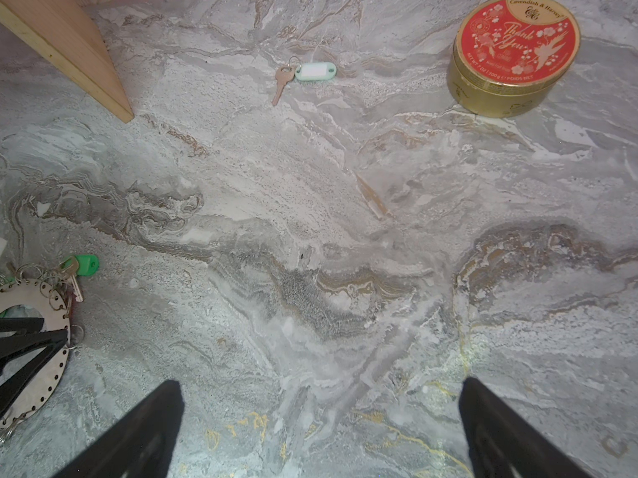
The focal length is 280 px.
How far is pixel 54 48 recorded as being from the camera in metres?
0.27

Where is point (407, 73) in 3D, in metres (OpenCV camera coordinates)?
(0.096, -0.169, 0.306)

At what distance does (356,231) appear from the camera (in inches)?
10.72

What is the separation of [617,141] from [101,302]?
52.1 centimetres

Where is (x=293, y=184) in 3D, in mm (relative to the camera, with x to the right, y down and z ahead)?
(-27, -54, 297)

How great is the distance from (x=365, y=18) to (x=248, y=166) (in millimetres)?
221

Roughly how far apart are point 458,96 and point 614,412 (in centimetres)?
27.1

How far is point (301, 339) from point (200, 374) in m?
0.10

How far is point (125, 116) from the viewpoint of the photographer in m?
0.36

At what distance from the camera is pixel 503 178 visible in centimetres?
26.0

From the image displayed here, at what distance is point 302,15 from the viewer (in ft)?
1.17

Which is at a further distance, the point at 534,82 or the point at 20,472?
the point at 20,472

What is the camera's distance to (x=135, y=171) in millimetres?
341

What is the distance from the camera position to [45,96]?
0.41 metres

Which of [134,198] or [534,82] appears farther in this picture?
[134,198]

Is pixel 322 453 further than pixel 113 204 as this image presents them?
No

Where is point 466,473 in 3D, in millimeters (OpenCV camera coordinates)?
(108, 161, 211)

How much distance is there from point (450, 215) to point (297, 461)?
235 mm

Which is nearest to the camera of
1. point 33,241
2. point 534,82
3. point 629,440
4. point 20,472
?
point 629,440

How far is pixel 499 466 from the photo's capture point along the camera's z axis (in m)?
0.08

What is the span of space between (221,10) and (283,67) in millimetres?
145

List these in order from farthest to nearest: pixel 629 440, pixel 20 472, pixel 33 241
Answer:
1. pixel 33 241
2. pixel 20 472
3. pixel 629 440

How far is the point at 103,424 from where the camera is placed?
27.0 cm
